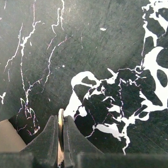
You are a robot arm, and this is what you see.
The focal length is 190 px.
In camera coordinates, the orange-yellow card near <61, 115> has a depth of 14.0cm.
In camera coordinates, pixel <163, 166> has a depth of 3.3cm.
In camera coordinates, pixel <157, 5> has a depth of 9.9cm.
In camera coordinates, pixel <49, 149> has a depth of 7.8cm.
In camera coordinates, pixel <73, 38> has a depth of 12.7cm.
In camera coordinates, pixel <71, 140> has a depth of 9.2cm.
